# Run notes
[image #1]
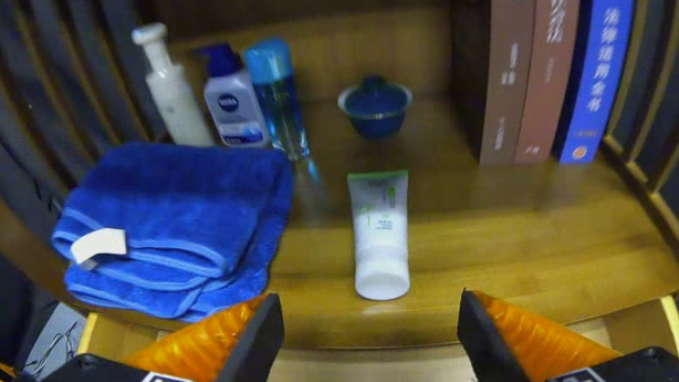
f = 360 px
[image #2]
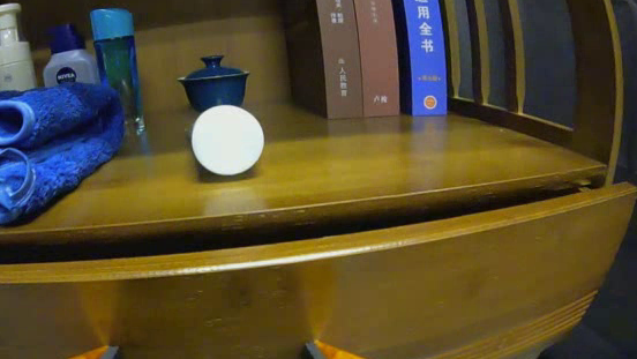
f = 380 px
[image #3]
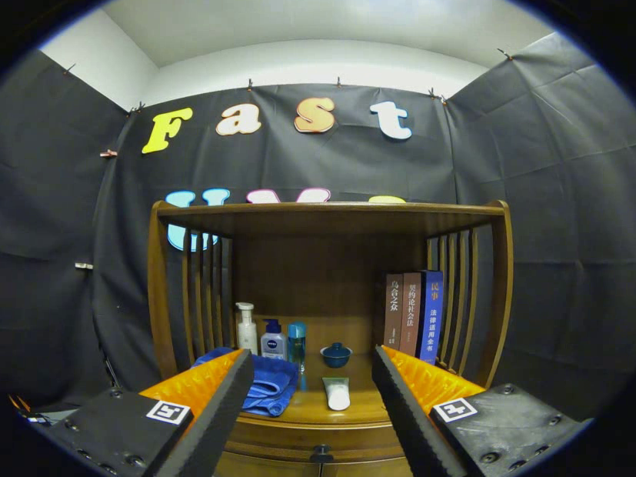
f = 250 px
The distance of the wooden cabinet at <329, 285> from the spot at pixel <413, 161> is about 90.5 centimetres.
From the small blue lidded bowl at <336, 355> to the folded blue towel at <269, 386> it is 21.6 centimetres.
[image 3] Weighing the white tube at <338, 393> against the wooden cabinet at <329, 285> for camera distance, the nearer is the white tube.
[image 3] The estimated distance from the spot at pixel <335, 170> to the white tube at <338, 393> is 105.1 centimetres.
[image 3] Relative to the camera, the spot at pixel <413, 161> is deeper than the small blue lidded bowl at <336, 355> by 65.2 centimetres.
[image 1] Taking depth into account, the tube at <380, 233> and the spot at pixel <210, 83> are 24.7 centimetres apart.
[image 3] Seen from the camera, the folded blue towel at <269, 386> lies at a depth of 34.2 centimetres.
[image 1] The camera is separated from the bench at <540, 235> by 25.4 centimetres.
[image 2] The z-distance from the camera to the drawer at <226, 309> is 11.6 centimetres.
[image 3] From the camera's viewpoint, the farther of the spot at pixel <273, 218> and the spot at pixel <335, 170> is the spot at pixel <335, 170>.
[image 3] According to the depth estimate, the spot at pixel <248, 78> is 138.7 centimetres from the camera.
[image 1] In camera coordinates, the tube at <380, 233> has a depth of 25.7 centimetres.
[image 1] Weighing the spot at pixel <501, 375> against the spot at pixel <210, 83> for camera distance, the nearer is the spot at pixel <501, 375>.
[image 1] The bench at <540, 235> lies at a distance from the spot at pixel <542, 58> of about 16.2 centimetres.
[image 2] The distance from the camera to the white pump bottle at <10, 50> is 26.2 centimetres.
